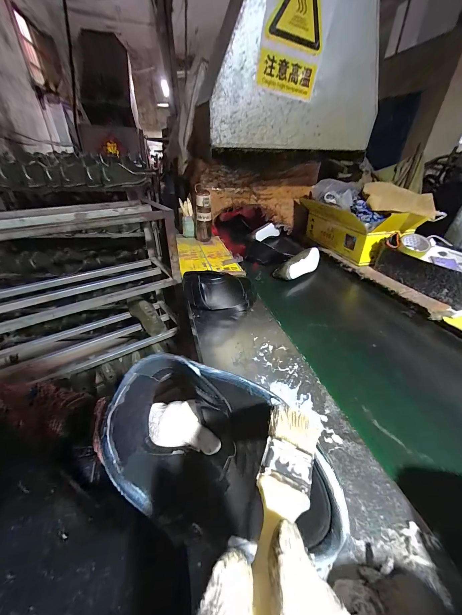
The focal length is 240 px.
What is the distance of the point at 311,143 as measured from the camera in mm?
844

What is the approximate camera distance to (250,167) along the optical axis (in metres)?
1.025

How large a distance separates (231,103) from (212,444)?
2.989 ft

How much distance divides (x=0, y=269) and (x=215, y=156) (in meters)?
1.249

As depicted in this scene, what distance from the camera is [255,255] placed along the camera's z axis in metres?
0.977

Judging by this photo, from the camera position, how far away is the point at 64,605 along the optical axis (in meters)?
0.175

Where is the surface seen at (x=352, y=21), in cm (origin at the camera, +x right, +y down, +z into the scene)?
(35.3, -83.2, 68.9)

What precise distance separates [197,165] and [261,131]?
35.3 centimetres

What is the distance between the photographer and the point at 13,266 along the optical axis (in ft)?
4.082

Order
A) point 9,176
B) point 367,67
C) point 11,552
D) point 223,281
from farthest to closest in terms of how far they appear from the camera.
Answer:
point 9,176, point 367,67, point 223,281, point 11,552

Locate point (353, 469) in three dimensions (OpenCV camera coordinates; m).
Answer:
(0.179, 0.237, 0.345)

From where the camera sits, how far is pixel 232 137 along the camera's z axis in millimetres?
765

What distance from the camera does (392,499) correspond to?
0.317m

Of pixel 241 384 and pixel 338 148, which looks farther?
pixel 338 148

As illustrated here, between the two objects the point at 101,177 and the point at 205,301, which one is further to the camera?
the point at 101,177

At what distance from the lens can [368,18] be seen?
2.253 ft

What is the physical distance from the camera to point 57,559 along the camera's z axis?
0.180 m

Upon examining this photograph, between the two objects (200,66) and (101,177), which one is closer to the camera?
(101,177)

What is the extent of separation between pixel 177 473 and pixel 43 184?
1.306m

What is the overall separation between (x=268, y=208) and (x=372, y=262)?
551 millimetres

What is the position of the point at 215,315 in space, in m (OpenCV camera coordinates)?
(-0.045, 0.021, 0.671)

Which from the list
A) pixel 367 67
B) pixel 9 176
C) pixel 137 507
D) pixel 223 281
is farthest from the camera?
pixel 9 176

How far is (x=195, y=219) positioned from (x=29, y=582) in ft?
3.683
